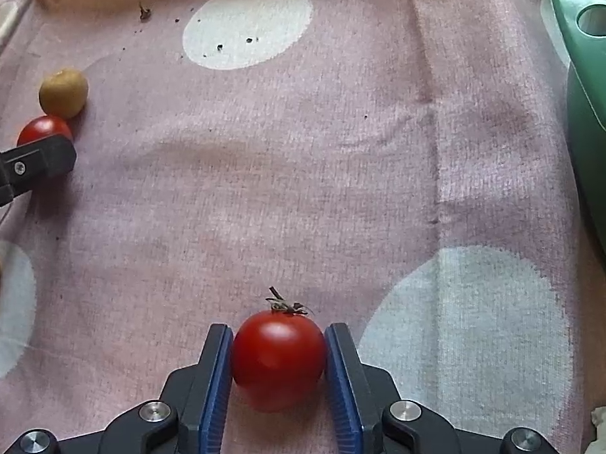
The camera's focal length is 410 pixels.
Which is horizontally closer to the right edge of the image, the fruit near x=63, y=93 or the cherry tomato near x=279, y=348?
the cherry tomato

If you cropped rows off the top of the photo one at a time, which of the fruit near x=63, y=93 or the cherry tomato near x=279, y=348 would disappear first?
the fruit

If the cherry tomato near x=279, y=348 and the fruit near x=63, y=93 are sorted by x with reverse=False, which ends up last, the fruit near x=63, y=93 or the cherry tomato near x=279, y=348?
the cherry tomato

